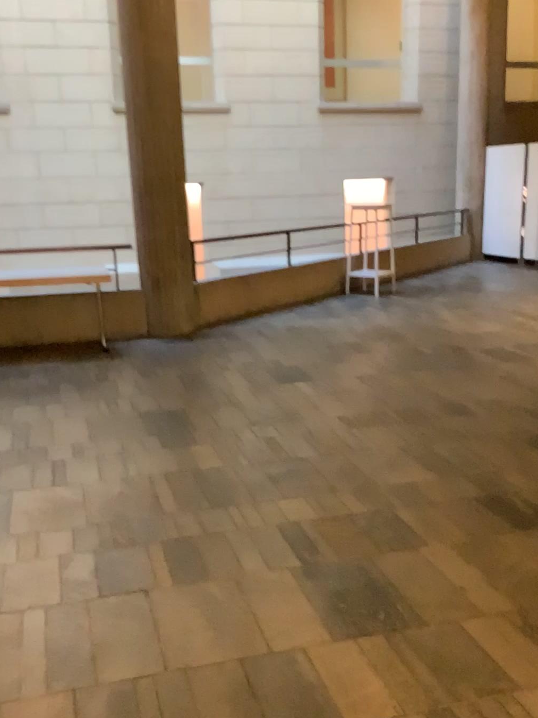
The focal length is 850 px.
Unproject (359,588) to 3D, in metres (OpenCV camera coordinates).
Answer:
(0.34, 0.88, 3.20)

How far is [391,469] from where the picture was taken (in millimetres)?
4447

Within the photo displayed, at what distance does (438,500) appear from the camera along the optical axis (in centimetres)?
401

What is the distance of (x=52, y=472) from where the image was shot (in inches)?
180

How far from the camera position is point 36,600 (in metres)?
3.21

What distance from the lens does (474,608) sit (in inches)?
118

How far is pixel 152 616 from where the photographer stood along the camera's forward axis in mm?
3061

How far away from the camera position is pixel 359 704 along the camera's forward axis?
8.17 ft

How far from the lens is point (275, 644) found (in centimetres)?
285

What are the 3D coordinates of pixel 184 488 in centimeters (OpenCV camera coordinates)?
(-43, 66, 429)

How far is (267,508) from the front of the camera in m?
4.00
